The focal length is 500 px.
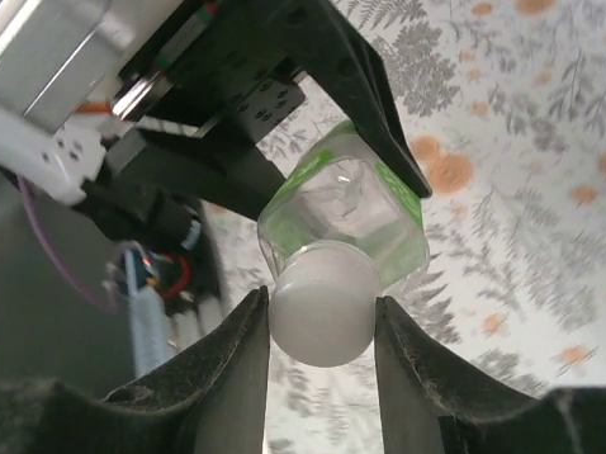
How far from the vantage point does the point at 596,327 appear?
35.1 cm

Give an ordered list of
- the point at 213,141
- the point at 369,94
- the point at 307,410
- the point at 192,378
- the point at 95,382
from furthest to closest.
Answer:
the point at 95,382 → the point at 307,410 → the point at 213,141 → the point at 369,94 → the point at 192,378

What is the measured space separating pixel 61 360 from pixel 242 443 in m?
0.596

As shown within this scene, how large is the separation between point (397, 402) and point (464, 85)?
47.5cm

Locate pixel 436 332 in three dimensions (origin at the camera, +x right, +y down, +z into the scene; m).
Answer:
(0.111, 0.088, 0.407)

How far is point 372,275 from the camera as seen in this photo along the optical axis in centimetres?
15.1

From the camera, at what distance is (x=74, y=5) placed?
12.5 centimetres

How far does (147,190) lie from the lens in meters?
0.511

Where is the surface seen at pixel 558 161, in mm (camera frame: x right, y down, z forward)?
(224, -57, 424)

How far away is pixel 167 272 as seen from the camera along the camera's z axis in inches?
22.42

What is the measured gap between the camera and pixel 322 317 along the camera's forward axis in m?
0.142

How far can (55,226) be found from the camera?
74.4 cm

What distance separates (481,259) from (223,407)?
376 mm

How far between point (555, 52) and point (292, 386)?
0.408 m

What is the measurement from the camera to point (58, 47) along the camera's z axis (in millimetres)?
130

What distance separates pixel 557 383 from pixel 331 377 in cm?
18.2

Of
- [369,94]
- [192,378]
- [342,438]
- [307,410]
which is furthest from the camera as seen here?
[307,410]

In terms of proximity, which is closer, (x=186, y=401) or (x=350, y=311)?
(x=186, y=401)

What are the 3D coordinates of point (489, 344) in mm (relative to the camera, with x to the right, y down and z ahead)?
(147, 92, 382)

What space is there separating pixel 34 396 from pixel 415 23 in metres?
0.626

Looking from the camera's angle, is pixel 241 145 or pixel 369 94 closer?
pixel 369 94

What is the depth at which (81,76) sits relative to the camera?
0.447ft
